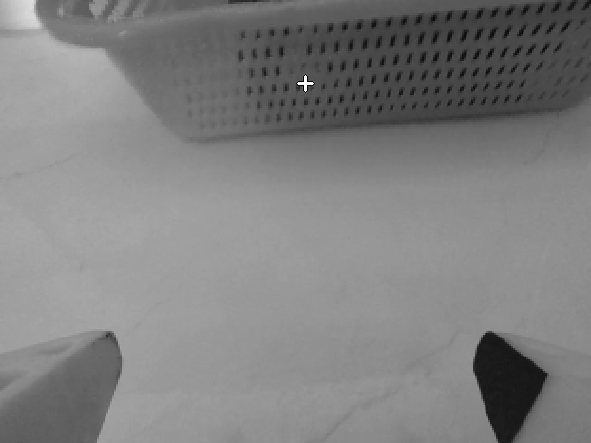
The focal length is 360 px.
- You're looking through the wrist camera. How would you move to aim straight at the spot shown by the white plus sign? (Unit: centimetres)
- 0.4 cm right / 5.0 cm up
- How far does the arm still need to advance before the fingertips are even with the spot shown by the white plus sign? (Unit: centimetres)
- 14.7 cm
